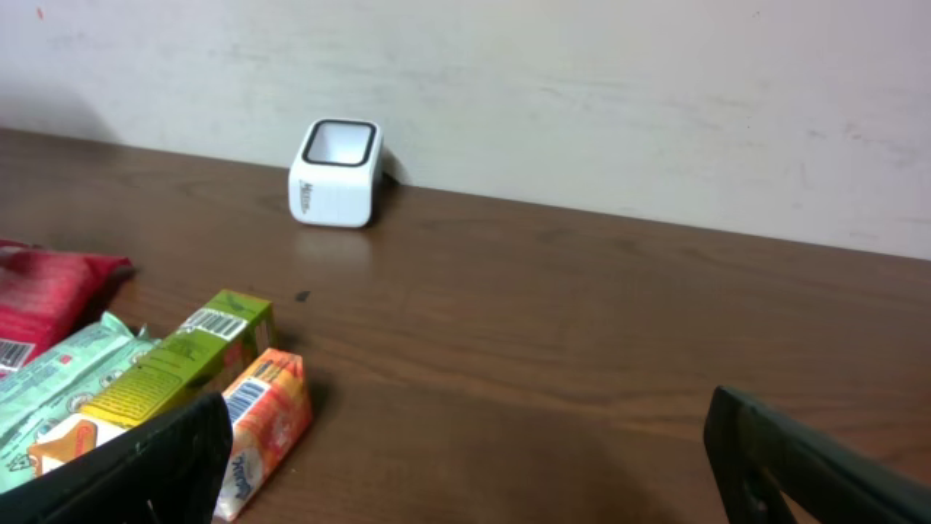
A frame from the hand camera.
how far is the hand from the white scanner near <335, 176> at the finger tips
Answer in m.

I estimate 0.428 metres.

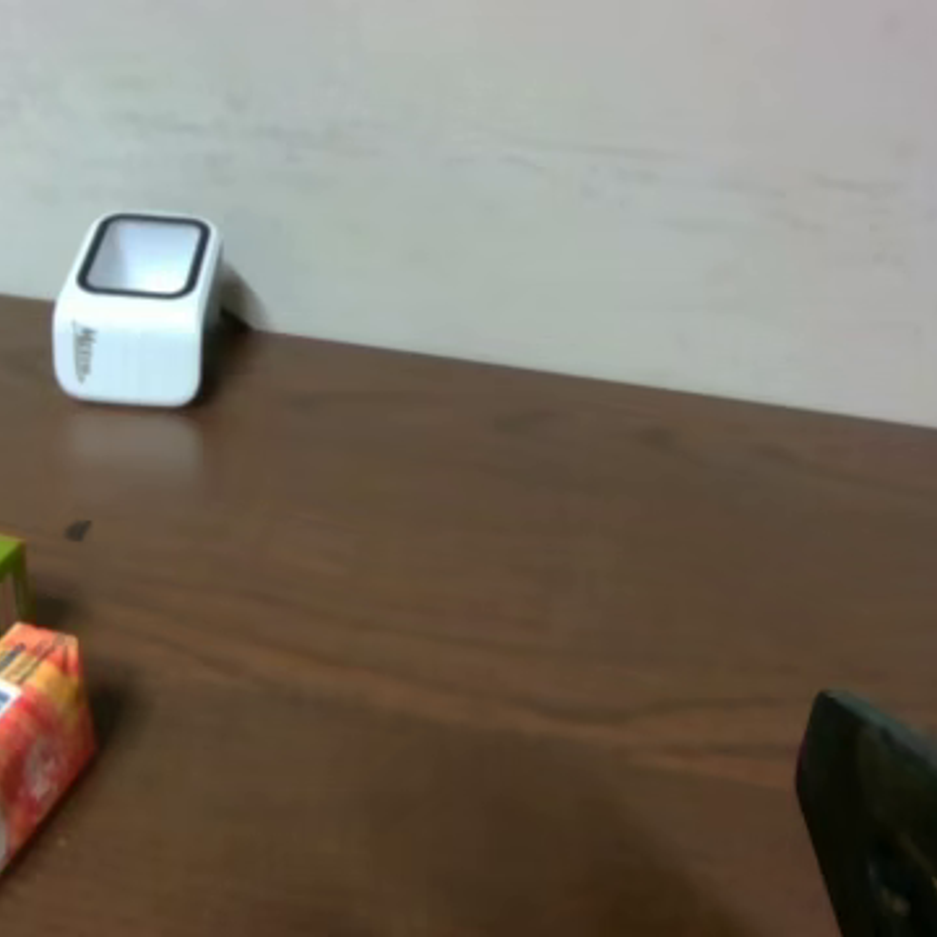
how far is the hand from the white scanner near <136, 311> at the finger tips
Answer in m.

I estimate 0.429 metres.

